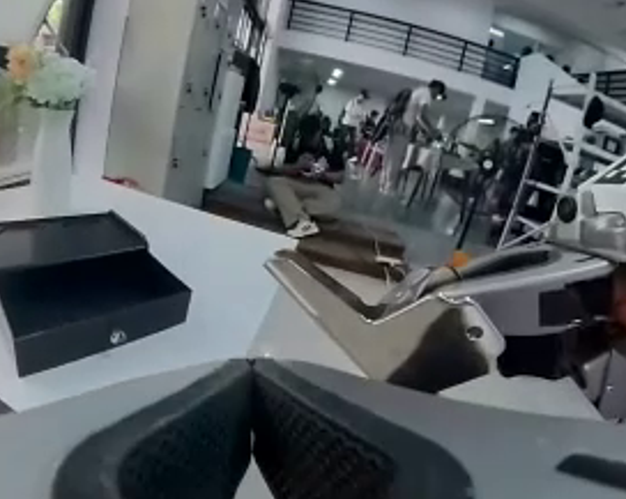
what depth is the spot at pixel (516, 152) at
Roughly is fine.
3.4 m
depth check: the spot at pixel (470, 1) vs the spot at pixel (74, 35), which is farther
The spot at pixel (470, 1)
Range to the spot at pixel (397, 51)? Roughly is fine.
4.2 m
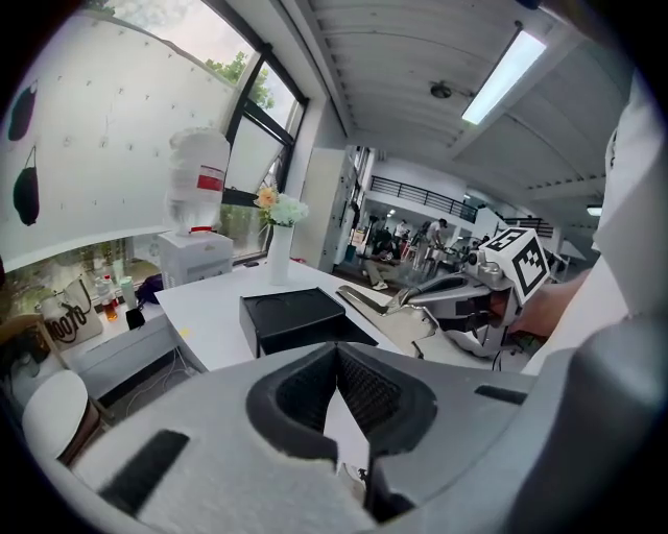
what depth is the spot at pixel (470, 196) at
Roughly is fine.
4.0 m
depth check: the spot at pixel (437, 365) vs the spot at pixel (336, 124), which is farther
The spot at pixel (336, 124)
Range to the spot at pixel (313, 181)? Roughly is fine.
1.7 m
